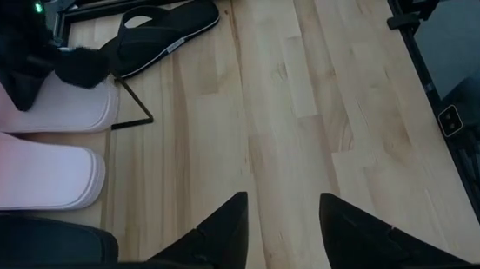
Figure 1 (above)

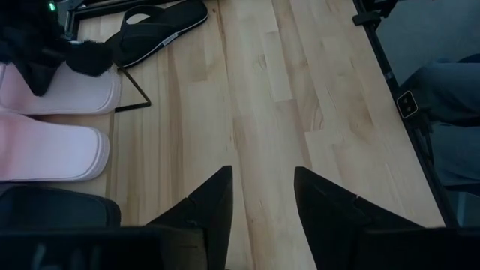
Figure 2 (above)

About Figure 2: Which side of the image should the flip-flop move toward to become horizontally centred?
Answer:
Right
